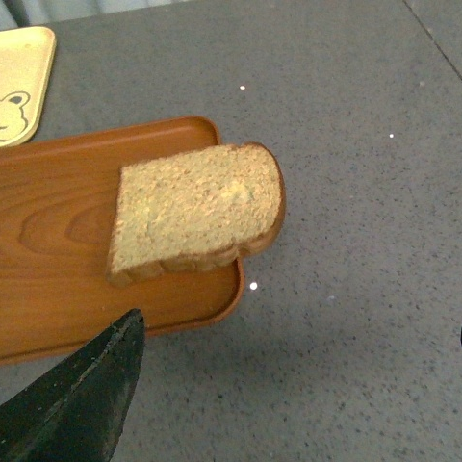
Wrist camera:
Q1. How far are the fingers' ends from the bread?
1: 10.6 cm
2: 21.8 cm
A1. 2

